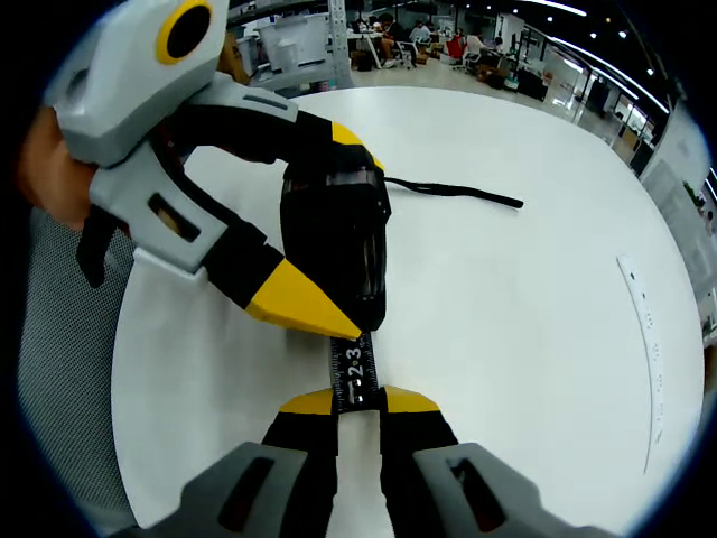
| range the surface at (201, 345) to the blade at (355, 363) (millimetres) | 117 |
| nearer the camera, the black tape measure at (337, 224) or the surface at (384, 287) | black tape measure at (337, 224) |
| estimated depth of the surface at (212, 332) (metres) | 0.146 |
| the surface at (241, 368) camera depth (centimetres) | 13.4 |
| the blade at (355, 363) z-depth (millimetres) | 119 |
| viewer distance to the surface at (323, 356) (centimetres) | 13.6 |
